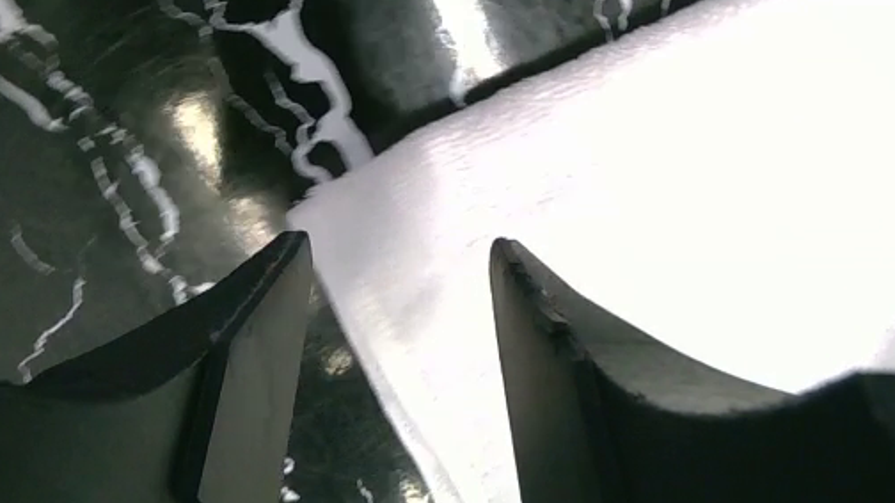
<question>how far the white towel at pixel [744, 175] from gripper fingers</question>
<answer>About 4.6 inches</answer>
